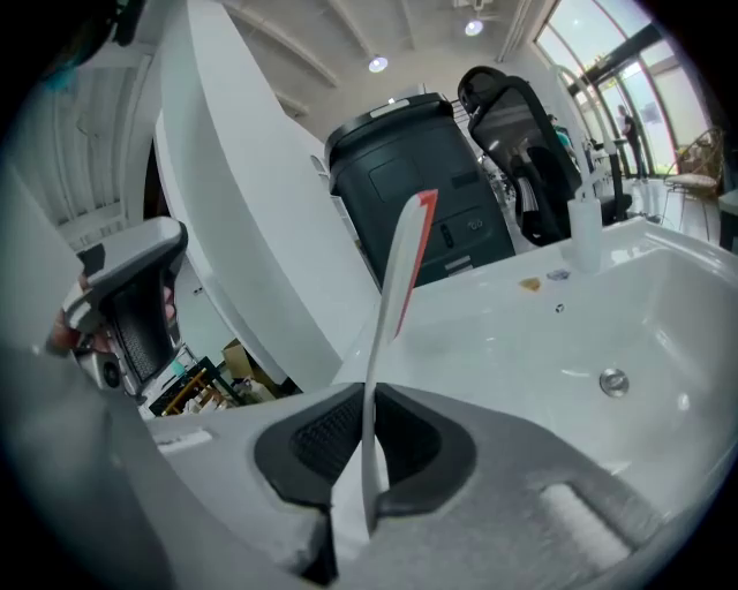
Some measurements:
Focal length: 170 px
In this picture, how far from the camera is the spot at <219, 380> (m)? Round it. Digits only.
0.83
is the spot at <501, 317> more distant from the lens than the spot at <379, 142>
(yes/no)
no
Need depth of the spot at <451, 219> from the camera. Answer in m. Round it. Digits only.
0.53
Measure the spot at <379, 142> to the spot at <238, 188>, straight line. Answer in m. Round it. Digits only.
0.49
